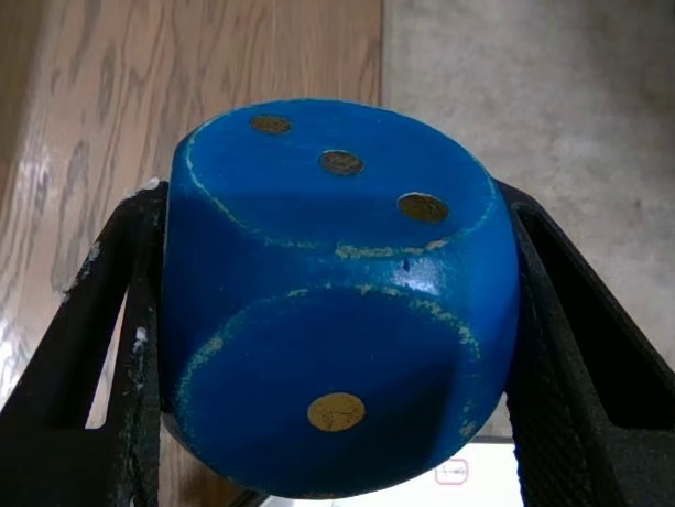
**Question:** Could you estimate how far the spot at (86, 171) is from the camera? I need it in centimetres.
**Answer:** 82 cm

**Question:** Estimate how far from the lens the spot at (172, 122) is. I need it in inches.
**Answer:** 34 in

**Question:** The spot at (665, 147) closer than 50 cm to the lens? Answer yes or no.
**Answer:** No

